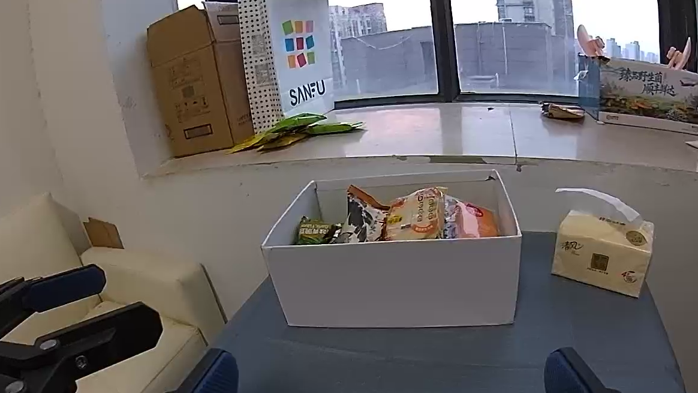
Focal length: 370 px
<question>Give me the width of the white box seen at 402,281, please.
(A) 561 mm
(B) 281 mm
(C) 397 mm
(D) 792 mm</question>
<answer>B</answer>
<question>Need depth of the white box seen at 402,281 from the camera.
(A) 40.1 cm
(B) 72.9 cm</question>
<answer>A</answer>
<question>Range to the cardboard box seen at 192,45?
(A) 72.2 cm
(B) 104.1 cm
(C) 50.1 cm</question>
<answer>A</answer>
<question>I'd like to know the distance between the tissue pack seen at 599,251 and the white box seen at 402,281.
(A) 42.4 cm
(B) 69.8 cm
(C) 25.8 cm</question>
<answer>C</answer>
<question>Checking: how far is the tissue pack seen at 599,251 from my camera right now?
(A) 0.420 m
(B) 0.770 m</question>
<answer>A</answer>
